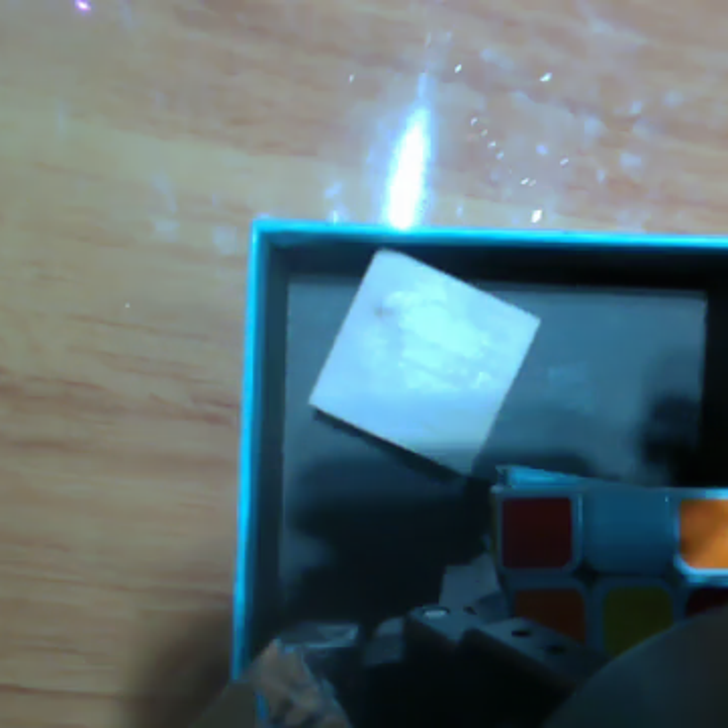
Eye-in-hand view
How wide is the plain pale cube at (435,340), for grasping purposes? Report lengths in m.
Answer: 0.048 m
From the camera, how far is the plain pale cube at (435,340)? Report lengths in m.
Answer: 0.248 m
